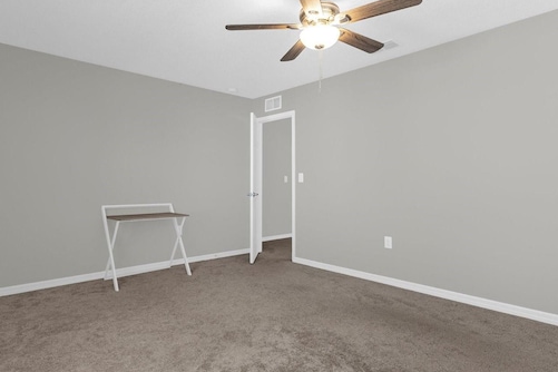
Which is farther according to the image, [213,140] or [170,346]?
[213,140]

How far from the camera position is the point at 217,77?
409 centimetres

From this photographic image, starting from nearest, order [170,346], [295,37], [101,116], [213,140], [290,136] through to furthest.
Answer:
[170,346], [295,37], [101,116], [213,140], [290,136]

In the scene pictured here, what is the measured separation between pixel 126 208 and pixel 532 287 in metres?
4.03

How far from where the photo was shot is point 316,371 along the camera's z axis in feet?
5.96

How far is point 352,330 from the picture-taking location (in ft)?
7.82

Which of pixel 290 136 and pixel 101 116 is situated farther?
pixel 290 136

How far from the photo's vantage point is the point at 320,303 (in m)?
2.93

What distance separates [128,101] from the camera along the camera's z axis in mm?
3844

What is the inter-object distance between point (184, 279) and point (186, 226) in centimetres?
91

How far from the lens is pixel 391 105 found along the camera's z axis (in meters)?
3.60

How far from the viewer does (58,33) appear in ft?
9.31

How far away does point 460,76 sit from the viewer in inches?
124

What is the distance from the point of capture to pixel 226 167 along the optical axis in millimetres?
4797

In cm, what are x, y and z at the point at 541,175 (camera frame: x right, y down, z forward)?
(205, -8, 271)

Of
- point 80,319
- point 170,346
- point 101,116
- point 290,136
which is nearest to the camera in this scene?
point 170,346

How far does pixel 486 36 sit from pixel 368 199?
1.81 metres

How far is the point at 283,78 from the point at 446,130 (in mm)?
1994

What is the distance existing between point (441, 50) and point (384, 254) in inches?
82.2

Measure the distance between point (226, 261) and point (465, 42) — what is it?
3.62 metres

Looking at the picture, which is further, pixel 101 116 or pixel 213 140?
pixel 213 140

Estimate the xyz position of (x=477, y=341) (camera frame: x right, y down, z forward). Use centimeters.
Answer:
(135, 107, 227)

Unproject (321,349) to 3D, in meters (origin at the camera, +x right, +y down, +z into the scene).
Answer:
(0.27, 1.06, 2.08)
